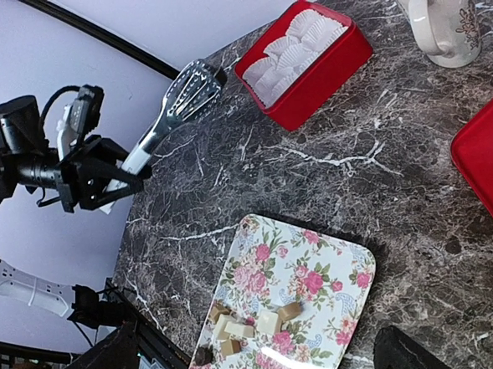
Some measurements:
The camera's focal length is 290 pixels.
Operator: Question for the scene: gripper goes 10 centimetres ahead in its facing direction — is the red box at column 351, row 50 still beyond it? Yes or no?
Robot: Yes.
Operator: How far left/right must the TCP travel to sit in line with the cream mug?
Robot: Right: 18.1 centimetres.
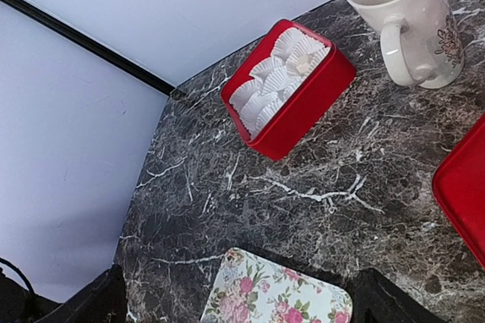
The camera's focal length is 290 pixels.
Operator: Question for the scene: gripper goes 47 centimetres ahead in its facing direction — is the red box at column 334, row 75 still beyond it? Yes or no?
Robot: No.
Operator: How far left/right must the TCP travel to sit in line with the red box at column 334, row 75?
Robot: Right: 12.3 centimetres.
